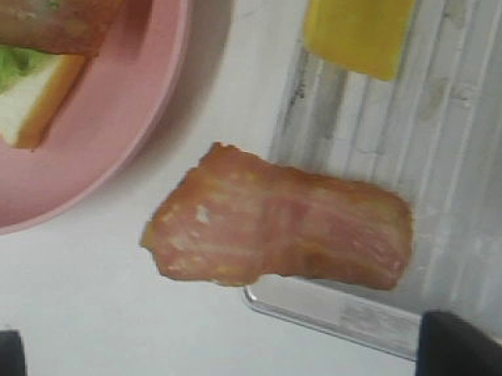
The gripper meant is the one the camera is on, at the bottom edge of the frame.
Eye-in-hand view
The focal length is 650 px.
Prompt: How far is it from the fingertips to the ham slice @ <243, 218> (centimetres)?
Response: 10.7

